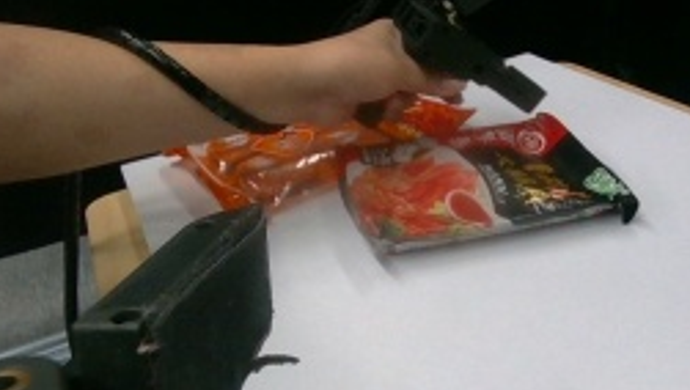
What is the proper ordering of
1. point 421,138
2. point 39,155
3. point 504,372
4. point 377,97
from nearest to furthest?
point 504,372
point 39,155
point 377,97
point 421,138

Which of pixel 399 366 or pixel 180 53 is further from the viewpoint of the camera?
pixel 180 53

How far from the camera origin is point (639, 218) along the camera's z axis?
0.42 metres

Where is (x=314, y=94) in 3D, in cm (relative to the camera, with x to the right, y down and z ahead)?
(-2.0, -7.2, 44.3)

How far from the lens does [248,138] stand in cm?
58.0

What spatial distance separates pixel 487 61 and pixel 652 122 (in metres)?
0.22

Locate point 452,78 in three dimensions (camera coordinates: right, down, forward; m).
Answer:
(0.082, -0.089, 0.450)

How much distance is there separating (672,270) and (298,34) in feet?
3.54

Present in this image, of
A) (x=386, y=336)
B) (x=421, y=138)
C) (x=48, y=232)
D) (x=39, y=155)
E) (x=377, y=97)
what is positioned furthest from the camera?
(x=48, y=232)

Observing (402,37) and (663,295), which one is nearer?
(663,295)

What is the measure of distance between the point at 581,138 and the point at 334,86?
246 millimetres

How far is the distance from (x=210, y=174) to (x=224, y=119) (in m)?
0.12

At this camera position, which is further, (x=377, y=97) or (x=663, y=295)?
(x=377, y=97)

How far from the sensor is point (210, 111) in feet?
1.40

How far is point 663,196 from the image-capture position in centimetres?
43.5

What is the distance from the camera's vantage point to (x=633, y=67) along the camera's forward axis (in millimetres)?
1628

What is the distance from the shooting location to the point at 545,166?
46.5cm

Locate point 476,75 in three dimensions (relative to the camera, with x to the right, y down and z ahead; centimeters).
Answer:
(9.8, -8.8, 43.4)

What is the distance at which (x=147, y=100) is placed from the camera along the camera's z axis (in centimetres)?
40.9

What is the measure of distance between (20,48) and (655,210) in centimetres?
43.4

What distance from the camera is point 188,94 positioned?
41.8cm

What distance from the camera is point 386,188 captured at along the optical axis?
0.46m

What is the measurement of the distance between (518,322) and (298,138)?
295mm
